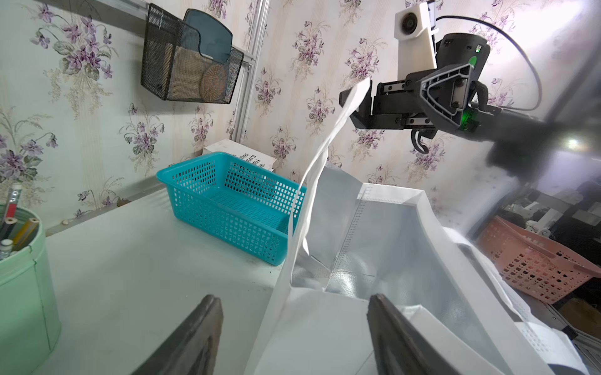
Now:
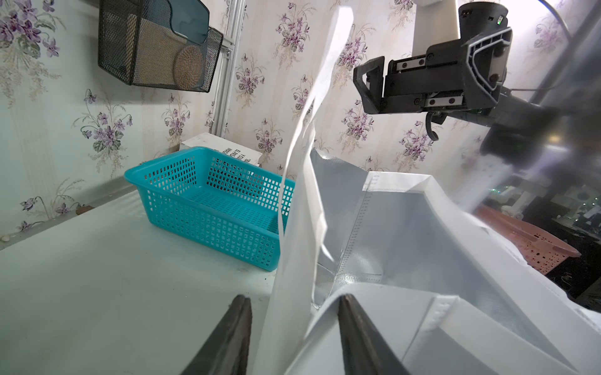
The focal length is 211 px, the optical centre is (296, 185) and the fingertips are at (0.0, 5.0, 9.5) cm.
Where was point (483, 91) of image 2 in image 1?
[443, 117]
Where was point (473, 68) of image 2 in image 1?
[429, 98]
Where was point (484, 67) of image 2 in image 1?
[446, 95]
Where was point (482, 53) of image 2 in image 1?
[441, 85]
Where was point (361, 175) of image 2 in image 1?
[356, 185]
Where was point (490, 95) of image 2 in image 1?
[451, 120]
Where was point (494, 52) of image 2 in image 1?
[455, 83]
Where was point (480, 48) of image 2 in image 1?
[436, 82]
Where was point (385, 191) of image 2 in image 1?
[379, 201]
